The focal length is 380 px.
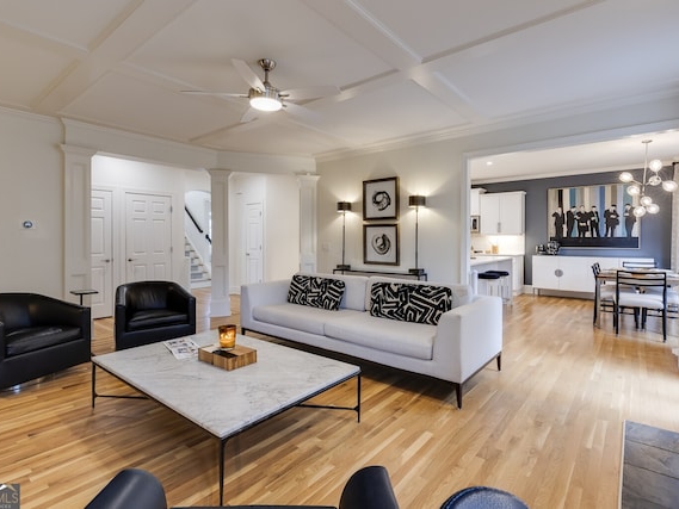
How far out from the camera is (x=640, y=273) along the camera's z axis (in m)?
4.84

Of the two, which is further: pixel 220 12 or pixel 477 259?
pixel 477 259

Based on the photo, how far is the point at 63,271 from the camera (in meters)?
4.33

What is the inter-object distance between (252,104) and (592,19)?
235cm

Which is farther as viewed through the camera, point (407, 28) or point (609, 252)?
point (609, 252)

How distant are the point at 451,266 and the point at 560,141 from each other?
1889mm

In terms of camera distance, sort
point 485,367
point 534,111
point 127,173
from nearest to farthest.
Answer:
point 485,367 < point 534,111 < point 127,173

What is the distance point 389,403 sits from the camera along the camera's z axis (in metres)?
2.88

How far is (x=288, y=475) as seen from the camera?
6.53 feet

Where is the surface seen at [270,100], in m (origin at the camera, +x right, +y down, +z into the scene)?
(-0.53, -1.18, 2.87)

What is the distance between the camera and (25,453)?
6.95 feet

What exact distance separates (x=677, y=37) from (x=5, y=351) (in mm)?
5411

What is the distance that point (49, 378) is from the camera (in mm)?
3242

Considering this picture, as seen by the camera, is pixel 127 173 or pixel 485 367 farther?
pixel 127 173

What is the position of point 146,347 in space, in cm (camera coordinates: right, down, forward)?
(-149, 72, 286)

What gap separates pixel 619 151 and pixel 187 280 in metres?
7.63

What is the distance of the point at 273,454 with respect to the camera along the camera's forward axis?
7.13ft

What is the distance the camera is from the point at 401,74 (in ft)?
10.5

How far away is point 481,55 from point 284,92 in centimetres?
151

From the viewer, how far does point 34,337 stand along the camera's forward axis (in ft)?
9.87

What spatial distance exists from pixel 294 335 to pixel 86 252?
9.30 ft

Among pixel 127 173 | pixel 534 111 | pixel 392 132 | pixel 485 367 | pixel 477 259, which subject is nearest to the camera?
pixel 485 367

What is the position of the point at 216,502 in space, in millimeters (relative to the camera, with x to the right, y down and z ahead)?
(-584, 1175, 1766)
